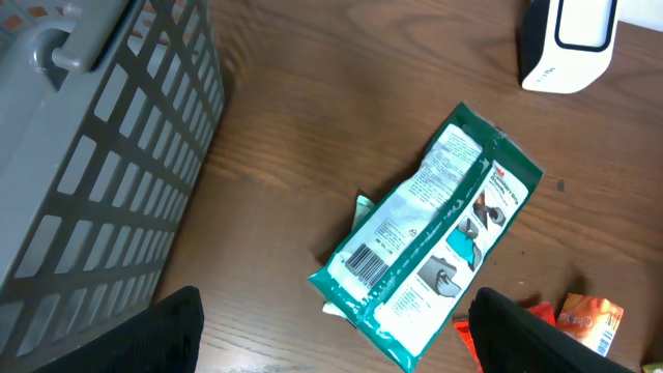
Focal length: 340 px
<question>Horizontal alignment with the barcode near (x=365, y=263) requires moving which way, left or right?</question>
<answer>Right</answer>
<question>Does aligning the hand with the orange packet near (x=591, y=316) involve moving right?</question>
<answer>Yes</answer>
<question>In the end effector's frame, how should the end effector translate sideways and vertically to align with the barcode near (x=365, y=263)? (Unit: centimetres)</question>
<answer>Right: 3.1 cm, then down: 14.6 cm</answer>
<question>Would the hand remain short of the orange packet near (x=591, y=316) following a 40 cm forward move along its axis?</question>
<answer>No</answer>
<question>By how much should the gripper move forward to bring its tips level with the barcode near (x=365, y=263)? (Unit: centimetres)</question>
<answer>About 20.0 cm</answer>
